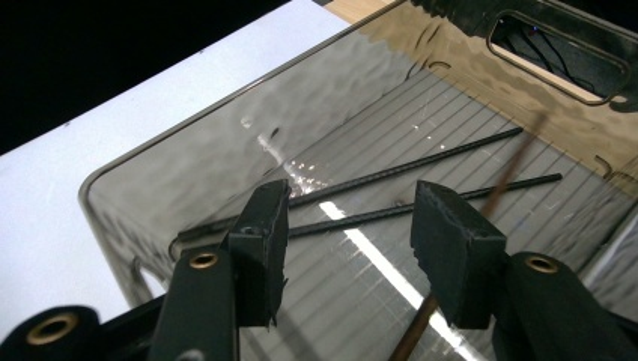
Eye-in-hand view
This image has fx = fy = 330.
**Question:** Checking: how far is the blurred brown chopstick at [507, 173] from my camera right now?
[A] 42 centimeters
[B] 21 centimeters
[C] 11 centimeters
**Answer:** [B]

**Question:** Is the surface at [521, 164] at a shallower depth than the surface at [185, 291]?
[A] Yes
[B] No
**Answer:** [B]

**Question:** In terms of distance from the camera, does the surface at [584, 33] exceed the surface at [66, 194]?
[A] No
[B] Yes
**Answer:** [A]

**Question:** please estimate depth for the surface at [193, 107]
[A] 12 centimeters
[B] 26 centimeters
[C] 57 centimeters
**Answer:** [B]

**Question:** how far apart the surface at [584, 33] and the surface at [521, 164]
[A] 5 centimeters
[B] 8 centimeters
**Answer:** [B]

**Question:** In this picture, how far from the camera is the surface at [376, 145]?
[A] 46 centimeters
[B] 12 centimeters
[C] 23 centimeters
**Answer:** [C]

**Question:** Estimate the distance between the camera and the surface at [431, 127].
[A] 24 centimeters
[B] 91 centimeters
[C] 46 centimeters
**Answer:** [A]

